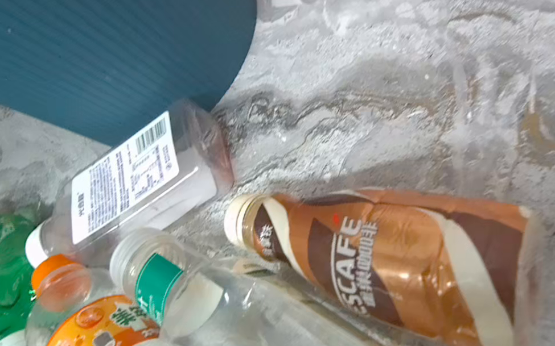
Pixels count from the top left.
<question>Find the depth of the spot at column 111, row 19. (in millimeters) Just the number.</question>
<answer>236</answer>
<question>Given the spot at column 498, row 133 and the spot at column 46, row 146, return the one closer to the camera.</question>
<answer>spot at column 498, row 133</answer>
<question>Distance between the spot at column 111, row 19 and the spot at column 46, row 146 please
(in millimeters) Just the number.</question>
<answer>244</answer>
<question>Work out how far the spot at column 37, row 28 is from the spot at column 420, row 118. (in millimeters) Just the number.</question>
<answer>217</answer>
<question>Using depth, how far is the spot at column 258, row 233 from the spot at column 386, row 61 in millimeters? Just the number.</question>
<answer>135</answer>
